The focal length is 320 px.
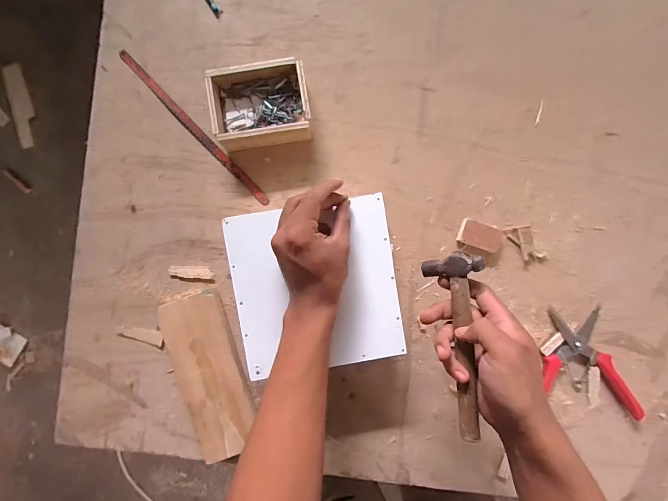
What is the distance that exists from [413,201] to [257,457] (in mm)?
356

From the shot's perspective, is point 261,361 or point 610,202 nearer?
point 261,361

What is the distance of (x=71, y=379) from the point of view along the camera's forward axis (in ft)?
1.509

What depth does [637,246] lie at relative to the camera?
457 mm

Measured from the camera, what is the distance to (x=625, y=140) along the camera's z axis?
1.529ft

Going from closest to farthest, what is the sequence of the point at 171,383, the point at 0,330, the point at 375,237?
1. the point at 375,237
2. the point at 171,383
3. the point at 0,330

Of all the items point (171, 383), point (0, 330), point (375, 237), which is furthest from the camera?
point (0, 330)

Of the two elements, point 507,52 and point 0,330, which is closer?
point 507,52

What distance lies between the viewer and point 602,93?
0.469 meters

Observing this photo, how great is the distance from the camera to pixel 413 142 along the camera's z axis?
459 millimetres

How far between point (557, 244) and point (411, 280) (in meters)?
0.207

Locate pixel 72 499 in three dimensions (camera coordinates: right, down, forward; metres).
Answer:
(-0.960, 0.914, 1.159)

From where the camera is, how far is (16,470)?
1.153 meters

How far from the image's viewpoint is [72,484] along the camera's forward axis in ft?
3.791

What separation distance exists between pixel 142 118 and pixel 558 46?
59.7 centimetres

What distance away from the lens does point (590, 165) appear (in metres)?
0.465

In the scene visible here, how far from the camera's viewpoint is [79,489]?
1154 millimetres

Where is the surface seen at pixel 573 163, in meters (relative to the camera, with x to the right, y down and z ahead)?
(0.336, -0.122, 0.462)

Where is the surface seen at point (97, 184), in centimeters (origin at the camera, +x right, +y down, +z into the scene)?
(-34.2, -9.5, 45.7)

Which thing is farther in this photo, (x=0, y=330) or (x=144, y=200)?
(x=0, y=330)

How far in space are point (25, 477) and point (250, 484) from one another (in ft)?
4.954

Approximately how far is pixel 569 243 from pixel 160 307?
573 millimetres

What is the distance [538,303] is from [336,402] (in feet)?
1.033
